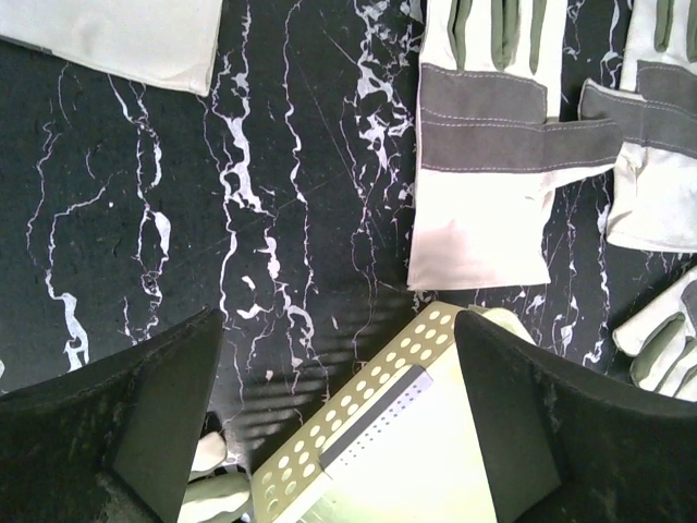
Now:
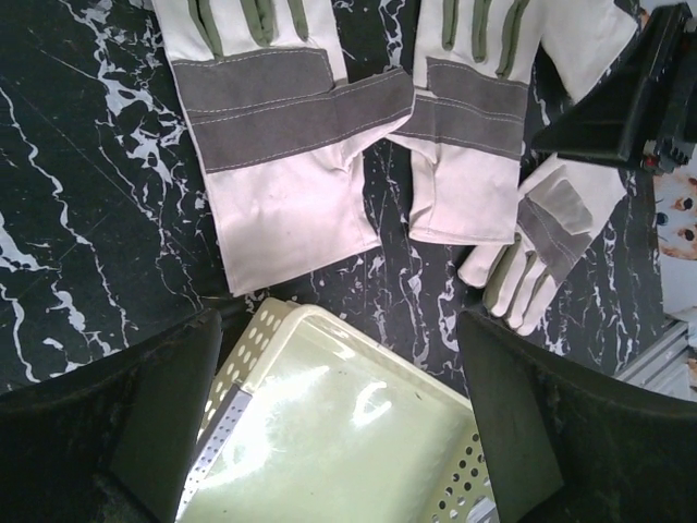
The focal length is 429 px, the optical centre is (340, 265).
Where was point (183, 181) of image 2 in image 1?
[395, 170]
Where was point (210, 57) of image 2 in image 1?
[454, 67]
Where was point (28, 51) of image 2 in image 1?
[314, 29]
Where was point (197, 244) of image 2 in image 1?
[390, 231]
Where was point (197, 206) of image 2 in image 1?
[400, 196]
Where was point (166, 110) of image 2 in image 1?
[400, 104]
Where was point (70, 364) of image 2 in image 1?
[255, 306]
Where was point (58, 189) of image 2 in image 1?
[297, 147]
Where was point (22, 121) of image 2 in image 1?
[290, 83]
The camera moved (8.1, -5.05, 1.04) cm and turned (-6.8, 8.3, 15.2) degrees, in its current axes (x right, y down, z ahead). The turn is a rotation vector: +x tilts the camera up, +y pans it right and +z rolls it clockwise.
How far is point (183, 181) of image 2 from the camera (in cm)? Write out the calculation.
Same point in image 1: (395, 170)
Lens distortion: small
With the camera's turn undone = (395, 170) rotated by (6.8, -8.3, -15.2) degrees = (300, 113)
Shift in x = 300 - 183 = 117 px
Pixels from centre = 300 - 340 = -40 px
Depth = (focal length · move right - pixels from centre · move ahead) / shift = (429 · 8.1 - (-40) · 1.04) / 117 = (3474.9 - (-41.6)) / 117 = 3516.5 / 117 = 30.1 cm
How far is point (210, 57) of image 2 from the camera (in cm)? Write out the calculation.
Same point in image 1: (454, 67)
Lens distortion: small
With the camera's turn undone = (454, 67) rotated by (6.8, -8.3, -15.2) degrees = (331, -10)
Shift in x = 331 - 210 = 121 px
Pixels from centre = 331 - 340 = -9 px
Depth = (focal length · move right - pixels from centre · move ahead) / shift = (429 · 8.1 - (-9) · 1.04) / 121 = (3474.9 - (-9.36)) / 121 = 3484.26 / 121 = 28.8 cm
